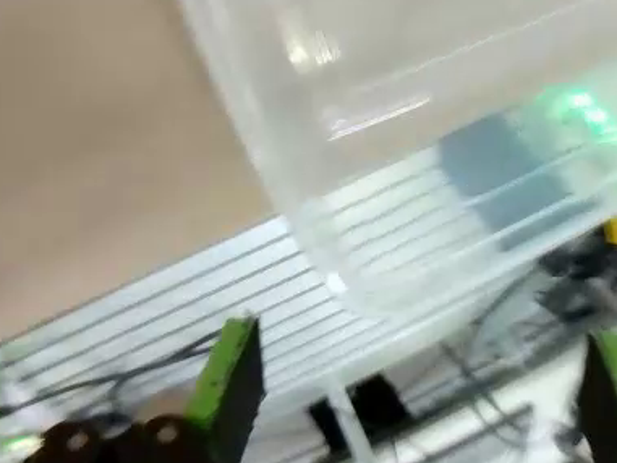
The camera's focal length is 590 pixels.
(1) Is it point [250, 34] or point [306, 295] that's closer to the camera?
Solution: Point [250, 34]
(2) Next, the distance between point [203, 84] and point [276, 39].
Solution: Approximately 39 mm
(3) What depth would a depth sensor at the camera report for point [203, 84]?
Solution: Approximately 260 mm
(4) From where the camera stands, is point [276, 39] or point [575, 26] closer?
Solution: Point [276, 39]
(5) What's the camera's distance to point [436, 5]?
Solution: Approximately 270 mm
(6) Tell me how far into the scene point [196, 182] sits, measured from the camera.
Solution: Approximately 295 mm
